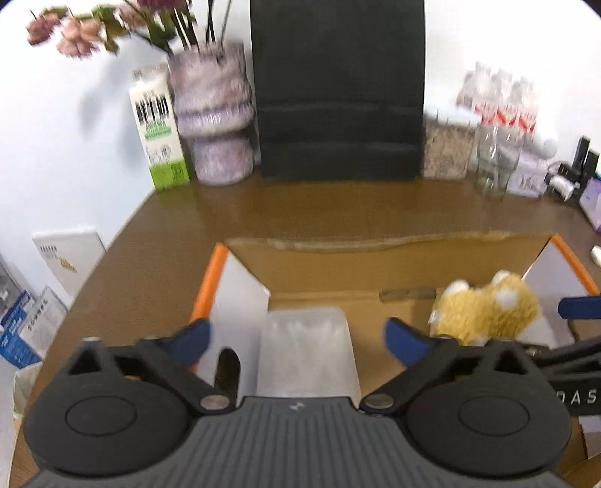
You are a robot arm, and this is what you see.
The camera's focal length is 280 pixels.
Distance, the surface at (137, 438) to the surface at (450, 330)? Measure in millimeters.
199 millimeters

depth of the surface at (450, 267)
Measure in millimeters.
234 millimeters

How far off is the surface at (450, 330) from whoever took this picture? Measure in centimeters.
17.8 centimeters

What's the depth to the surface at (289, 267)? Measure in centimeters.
23.8 centimeters

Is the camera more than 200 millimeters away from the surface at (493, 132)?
Yes

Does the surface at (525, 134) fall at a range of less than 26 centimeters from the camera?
No

